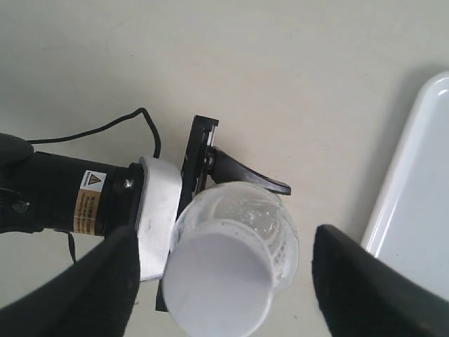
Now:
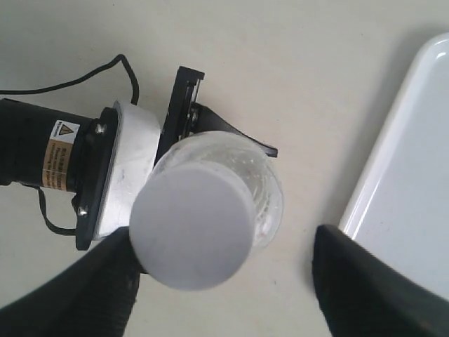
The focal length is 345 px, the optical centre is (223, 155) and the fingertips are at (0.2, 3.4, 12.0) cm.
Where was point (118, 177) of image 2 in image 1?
[146, 227]
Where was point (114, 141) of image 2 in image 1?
[141, 195]
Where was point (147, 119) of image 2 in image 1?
[170, 172]
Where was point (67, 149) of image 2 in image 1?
[96, 197]
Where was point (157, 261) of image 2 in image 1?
[187, 317]
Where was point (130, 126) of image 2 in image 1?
[155, 180]
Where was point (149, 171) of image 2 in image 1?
[173, 220]
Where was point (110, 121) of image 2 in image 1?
[137, 178]
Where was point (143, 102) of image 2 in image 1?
[164, 151]
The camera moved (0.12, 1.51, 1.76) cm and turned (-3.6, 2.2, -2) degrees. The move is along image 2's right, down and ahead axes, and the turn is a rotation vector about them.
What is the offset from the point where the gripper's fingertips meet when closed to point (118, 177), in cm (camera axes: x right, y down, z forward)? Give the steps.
In image 1: (146, 227)
Lens distortion: small
Corrected for the turn = (146, 227) rotated by (3.6, -2.2, 2) degrees = (131, 202)
Disparity in y = 202 - 177 = 25 px
Pixels from centre = 202 - 155 = 47 px
Depth = (focal length · move down - pixels from centre · move ahead) / disparity = (345 · 1.51 - 47 · 1.76) / 25 = (520.95 - 82.72) / 25 = 438.23 / 25 = 17.5 cm
Right of the camera = (x - centre x) · depth / focal length = (118 - 223) · 17.5 / 345 = -5.3 cm
Down from the camera = (y - centre y) · depth / focal length = (177 - 155) · 17.5 / 345 = 1.1 cm
From the fingertips = (right, down, depth) - fingertips = (-5.3, 1.1, 17.5) - (0.2, 3.4, 12.0) = (-5.5, -2.3, 5.5) cm
Between the fingers? no
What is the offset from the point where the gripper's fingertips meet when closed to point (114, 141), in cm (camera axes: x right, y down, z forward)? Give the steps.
In image 1: (141, 195)
Lens distortion: small
Corrected for the turn = (141, 195) rotated by (3.6, -2.2, 2) degrees = (126, 170)
Disparity in y = 170 - 141 = 29 px
Pixels from centre = 170 - 155 = 15 px
Depth = (focal length · move down - pixels from centre · move ahead) / disparity = (345 · 1.51 - 15 · 1.76) / 29 = (520.95 - 26.4) / 29 = 494.55 / 29 = 17.1 cm
Right of the camera = (x - centre x) · depth / focal length = (114 - 223) · 17.1 / 345 = -5.4 cm
Down from the camera = (y - centre y) · depth / focal length = (141 - 155) · 17.1 / 345 = -0.7 cm
From the fingertips = (right, down, depth) - fingertips = (-5.4, -0.7, 17.1) - (0.2, 3.4, 12.0) = (-5.6, -4.1, 5.1) cm
Between the fingers? no
